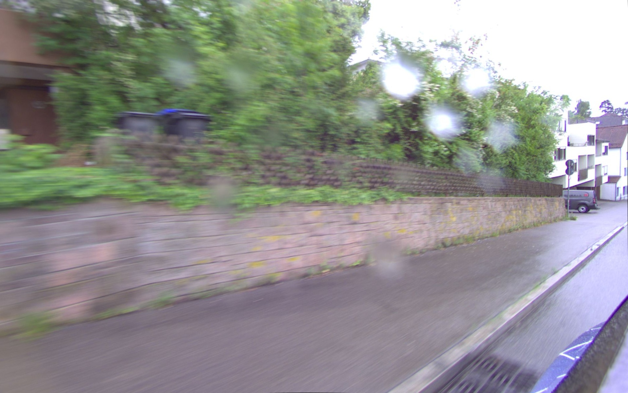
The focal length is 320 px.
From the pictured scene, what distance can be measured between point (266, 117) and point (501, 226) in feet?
29.7

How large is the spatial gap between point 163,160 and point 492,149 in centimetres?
1201

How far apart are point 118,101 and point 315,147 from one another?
4.15 m

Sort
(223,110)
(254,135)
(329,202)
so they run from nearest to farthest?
(223,110), (254,135), (329,202)

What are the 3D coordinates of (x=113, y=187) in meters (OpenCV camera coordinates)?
(-1.98, -0.05, 3.26)

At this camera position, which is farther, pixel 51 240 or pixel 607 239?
pixel 607 239

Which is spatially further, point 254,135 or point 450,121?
point 450,121

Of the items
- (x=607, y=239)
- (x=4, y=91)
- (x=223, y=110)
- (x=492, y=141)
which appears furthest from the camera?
(x=492, y=141)

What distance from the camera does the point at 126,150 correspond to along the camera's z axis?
348 centimetres

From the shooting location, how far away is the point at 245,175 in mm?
4281

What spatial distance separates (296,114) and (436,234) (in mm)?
4610

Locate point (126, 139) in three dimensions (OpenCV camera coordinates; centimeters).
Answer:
(-193, -54, 341)

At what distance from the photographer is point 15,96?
7.64m

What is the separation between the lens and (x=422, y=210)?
716 centimetres

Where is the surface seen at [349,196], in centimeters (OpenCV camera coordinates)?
(67, 6, 550)

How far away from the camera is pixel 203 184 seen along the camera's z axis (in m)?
4.11

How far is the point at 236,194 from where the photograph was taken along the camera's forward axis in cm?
414

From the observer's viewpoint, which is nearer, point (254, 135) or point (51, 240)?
point (51, 240)

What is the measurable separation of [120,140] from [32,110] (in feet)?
21.7

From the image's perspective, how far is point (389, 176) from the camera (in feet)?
21.0

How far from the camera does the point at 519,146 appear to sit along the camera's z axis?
12.4 meters

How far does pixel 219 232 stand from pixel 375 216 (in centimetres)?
308

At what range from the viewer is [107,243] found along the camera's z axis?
323 cm
